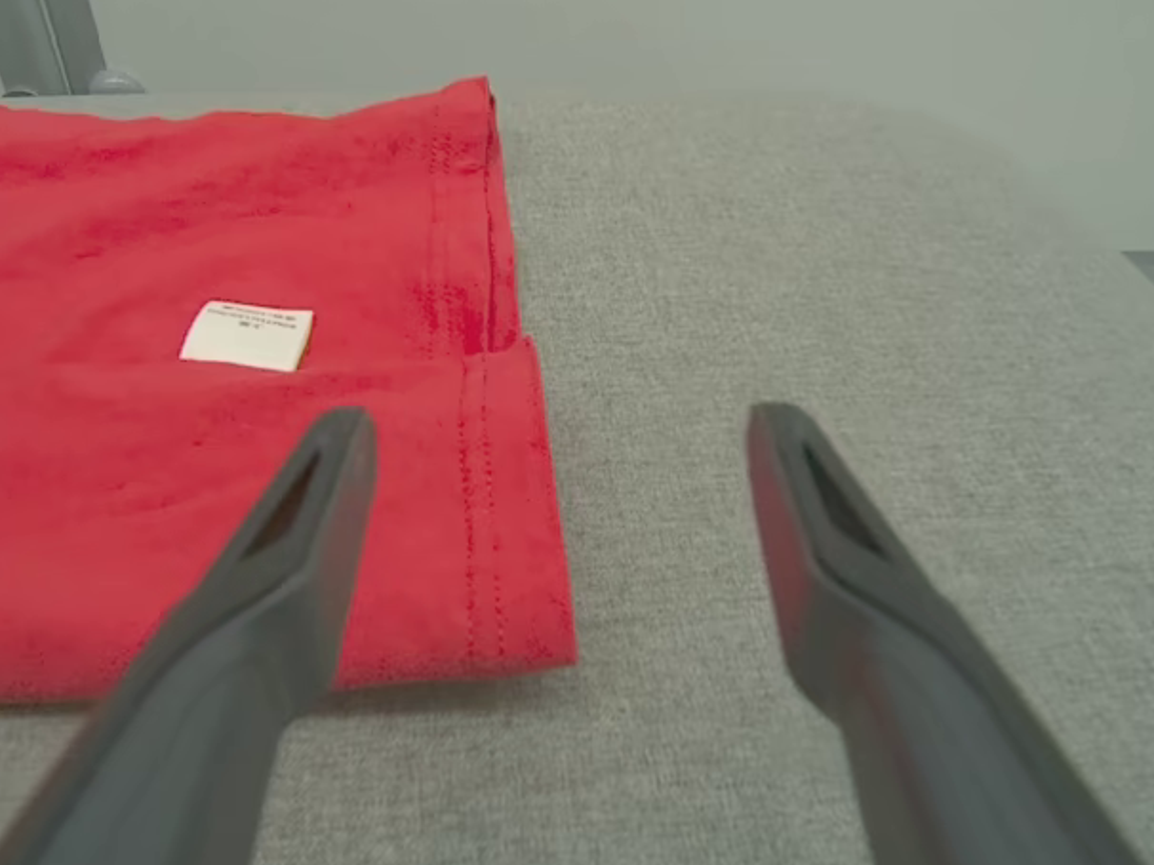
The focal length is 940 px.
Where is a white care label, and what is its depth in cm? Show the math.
Position in the image: (242, 334)
Endpoints: (188, 328), (307, 342)
Size in the image = √((307 - 188)² + (342 - 328)²) = 120 px
Real size ≈ 3.0 cm
Distance = focal length × real size / size in the image = 940 × 3.0 / 120 = 23.5 cm
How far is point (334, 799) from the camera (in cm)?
15.9
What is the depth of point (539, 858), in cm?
15.4
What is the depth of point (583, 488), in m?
0.214
